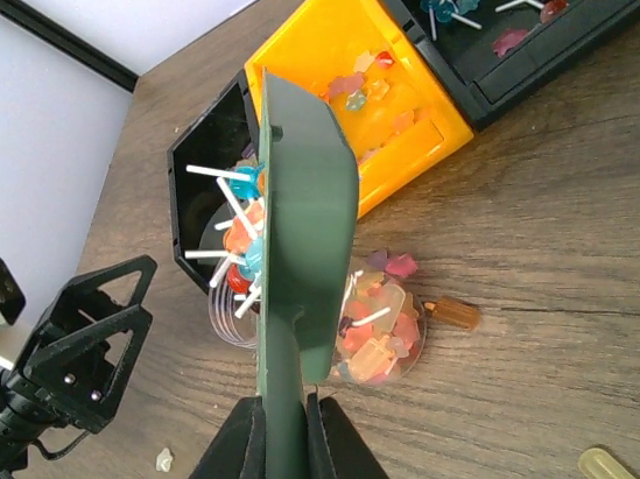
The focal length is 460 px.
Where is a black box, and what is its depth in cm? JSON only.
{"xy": [215, 142], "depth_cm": 46.0}
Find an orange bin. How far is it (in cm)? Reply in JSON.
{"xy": [346, 15], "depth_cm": 37.8}
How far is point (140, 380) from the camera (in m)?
0.517
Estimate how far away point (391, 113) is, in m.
0.369
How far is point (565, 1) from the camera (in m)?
0.286
